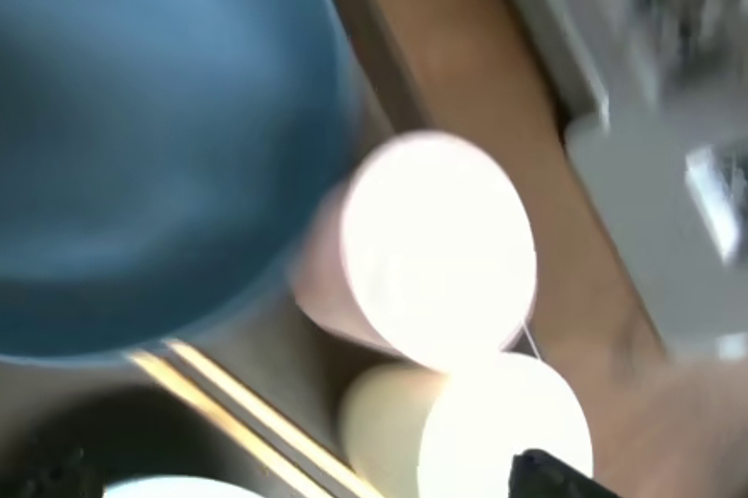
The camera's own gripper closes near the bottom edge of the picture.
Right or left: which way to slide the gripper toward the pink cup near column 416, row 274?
Right.
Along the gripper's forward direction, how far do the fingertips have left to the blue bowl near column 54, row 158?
5.9 in.
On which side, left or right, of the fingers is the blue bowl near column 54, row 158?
Left.
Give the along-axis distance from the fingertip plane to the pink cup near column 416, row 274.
3.6 in.
